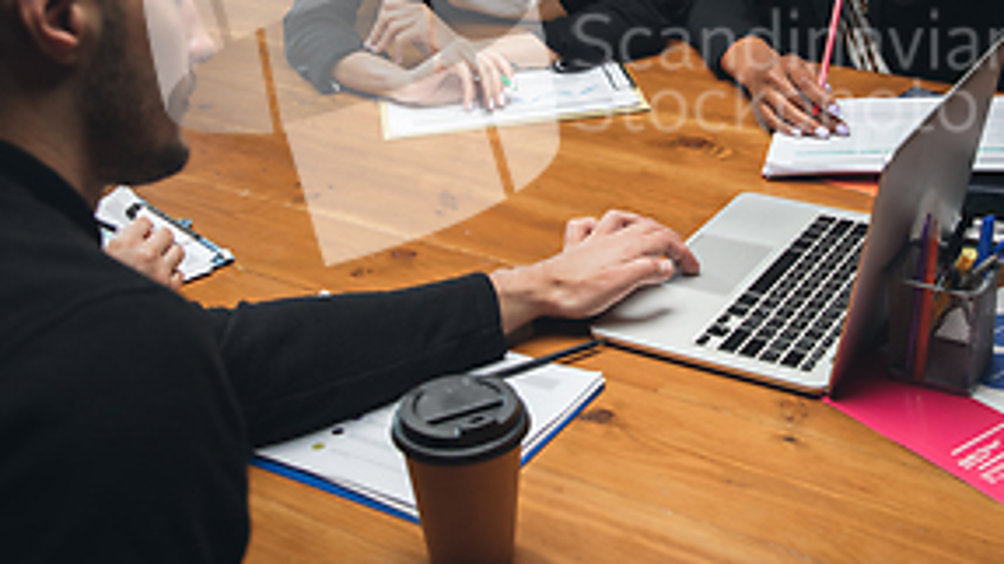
What depth would a depth sensor at the camera report for the white paper at column 386, row 467? In this image, the depth of the white paper at column 386, row 467 is roughly 4.2 ft.
Report the depth value at pixel column 50, row 422. Pixel column 50, row 422 appears at a camera distance of 2.9 ft.
Could you estimate how far the paper coffee cup is from the camera? The distance from the camera to the paper coffee cup is 3.7 ft.
